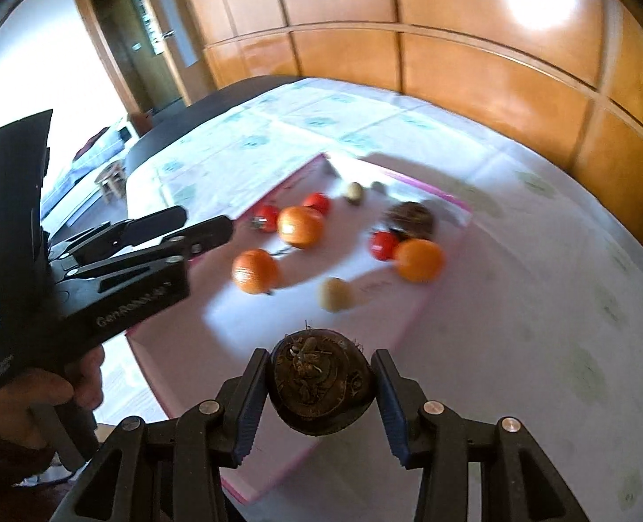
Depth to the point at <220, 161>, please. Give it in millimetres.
410mm, roughly.
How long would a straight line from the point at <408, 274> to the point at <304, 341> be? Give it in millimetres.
Around 128mm.
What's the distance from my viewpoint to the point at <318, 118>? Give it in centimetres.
Somewhere near 43.6cm.
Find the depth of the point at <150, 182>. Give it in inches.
17.0in from the camera.
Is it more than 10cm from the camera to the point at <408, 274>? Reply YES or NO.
YES
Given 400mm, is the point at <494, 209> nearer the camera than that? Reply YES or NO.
YES
